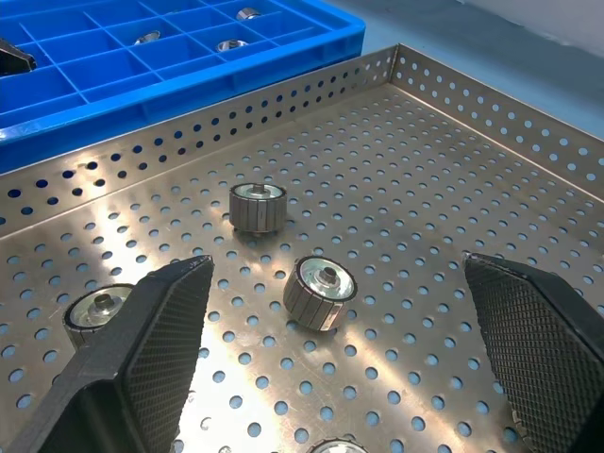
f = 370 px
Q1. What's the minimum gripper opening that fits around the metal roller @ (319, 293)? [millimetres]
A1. The metal roller @ (319, 293) measures 34 millimetres across.

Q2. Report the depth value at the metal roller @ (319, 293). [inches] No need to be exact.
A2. From the lens, the metal roller @ (319, 293) is about 8 inches away.

